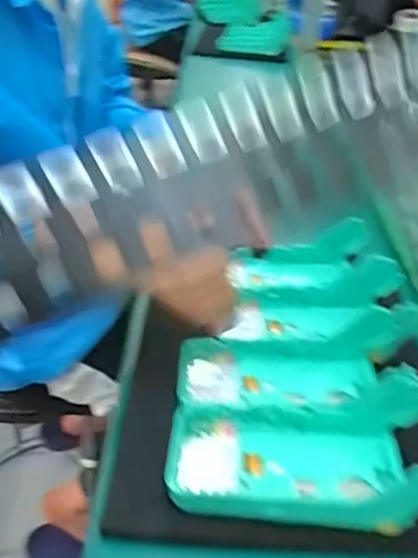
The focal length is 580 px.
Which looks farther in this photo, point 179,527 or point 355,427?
point 355,427

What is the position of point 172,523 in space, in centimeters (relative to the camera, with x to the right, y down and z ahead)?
(-2.2, 15.2, 37.3)

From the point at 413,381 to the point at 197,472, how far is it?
0.531 feet

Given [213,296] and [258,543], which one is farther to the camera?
[213,296]

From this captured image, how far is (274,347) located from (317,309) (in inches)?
3.47

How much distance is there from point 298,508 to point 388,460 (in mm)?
87

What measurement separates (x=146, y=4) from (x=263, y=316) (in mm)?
1967

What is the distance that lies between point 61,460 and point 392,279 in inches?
37.28

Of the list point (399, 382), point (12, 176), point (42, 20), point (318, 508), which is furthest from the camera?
point (42, 20)

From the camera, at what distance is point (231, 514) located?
1.220 feet

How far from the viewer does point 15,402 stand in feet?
2.77

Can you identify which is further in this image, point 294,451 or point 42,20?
point 42,20

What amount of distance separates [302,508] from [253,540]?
38 mm

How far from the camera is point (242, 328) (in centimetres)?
52.0

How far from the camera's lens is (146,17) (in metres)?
2.23

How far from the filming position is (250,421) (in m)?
0.42

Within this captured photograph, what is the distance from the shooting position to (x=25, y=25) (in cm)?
66.5

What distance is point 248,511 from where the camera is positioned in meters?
0.37

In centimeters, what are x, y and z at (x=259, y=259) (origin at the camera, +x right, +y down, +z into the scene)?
(5.4, -2.1, 61.6)

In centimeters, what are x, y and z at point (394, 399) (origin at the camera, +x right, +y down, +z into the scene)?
(13.0, 8.4, 40.9)

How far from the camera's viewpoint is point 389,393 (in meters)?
0.41

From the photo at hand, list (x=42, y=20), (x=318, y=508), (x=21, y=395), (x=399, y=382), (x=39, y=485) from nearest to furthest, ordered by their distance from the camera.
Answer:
(x=318, y=508)
(x=399, y=382)
(x=42, y=20)
(x=21, y=395)
(x=39, y=485)

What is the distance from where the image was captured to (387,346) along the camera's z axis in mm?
487
